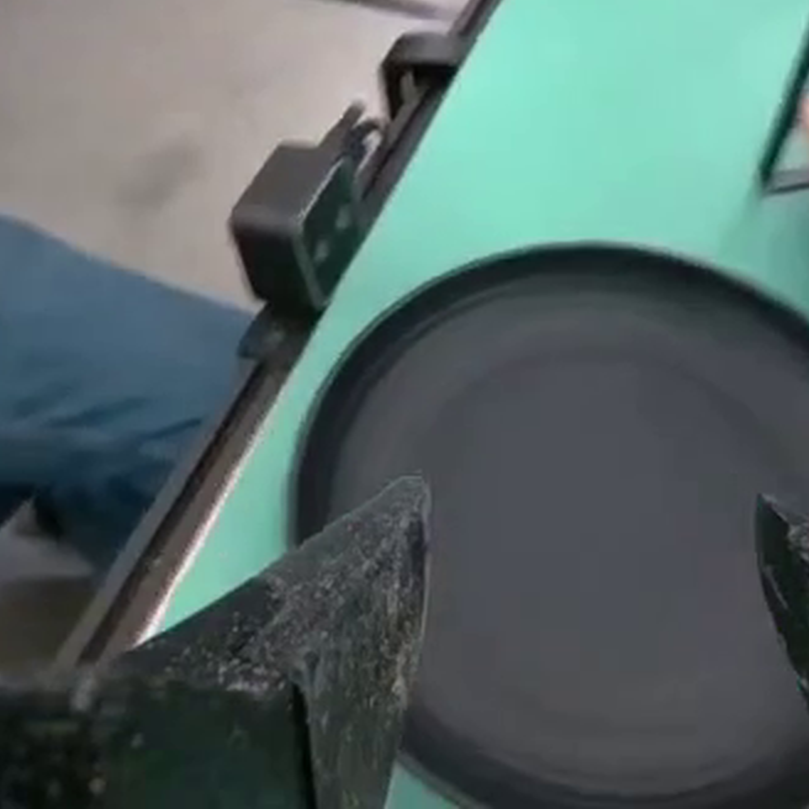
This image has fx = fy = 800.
> The dark plate at <603, 393>, left or right of the fingertips, and how much? (Unit: millimeters)
Right: 23 mm.
> How far forward, along the gripper's axis, is the dark plate at <603, 393> from the tips of the jaws? (Unit: millimeters)
167 mm.
